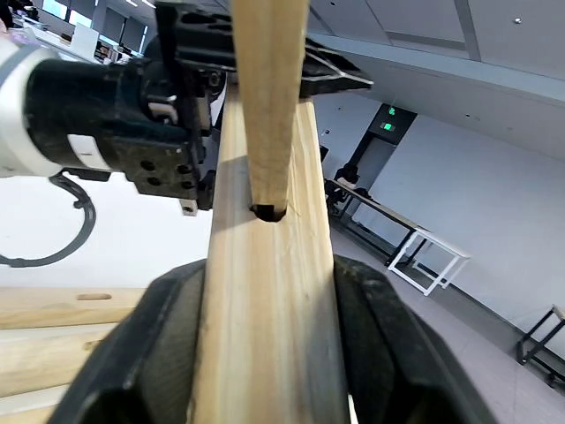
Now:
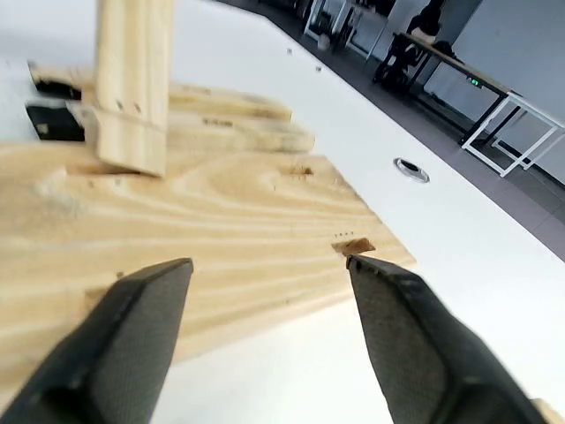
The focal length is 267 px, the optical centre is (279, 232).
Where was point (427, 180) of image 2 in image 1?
hidden
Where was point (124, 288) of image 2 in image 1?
on the gripper
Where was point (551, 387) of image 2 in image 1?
out of view
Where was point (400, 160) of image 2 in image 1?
hidden
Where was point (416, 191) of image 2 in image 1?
hidden
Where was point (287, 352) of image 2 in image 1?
out of view
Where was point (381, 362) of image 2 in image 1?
on the gripper
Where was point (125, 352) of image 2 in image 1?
on the gripper
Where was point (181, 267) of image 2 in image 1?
on the gripper
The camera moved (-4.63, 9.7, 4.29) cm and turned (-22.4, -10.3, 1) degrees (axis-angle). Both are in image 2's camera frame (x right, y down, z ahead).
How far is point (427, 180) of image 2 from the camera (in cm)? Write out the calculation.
Same point in image 1: hidden, so can't triangulate
Depth by eye ~ 39.8 cm
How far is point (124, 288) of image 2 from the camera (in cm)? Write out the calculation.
Same point in image 1: it moves with the camera, so can't triangulate
Depth by eye ~ 6.8 cm
